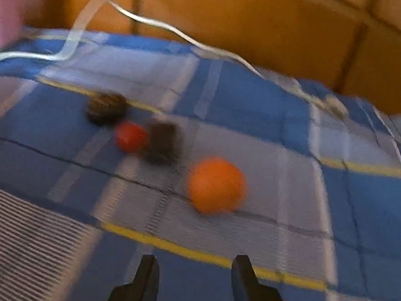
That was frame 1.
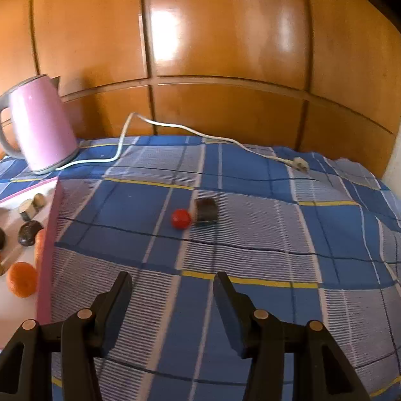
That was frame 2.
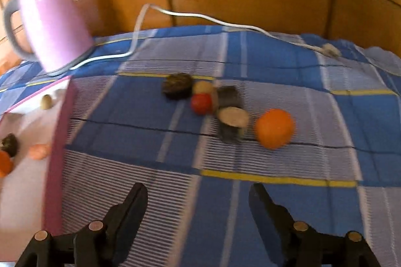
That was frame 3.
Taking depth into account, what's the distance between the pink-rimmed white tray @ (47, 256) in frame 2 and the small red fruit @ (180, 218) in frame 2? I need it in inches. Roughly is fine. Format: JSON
{"value_in": 7}
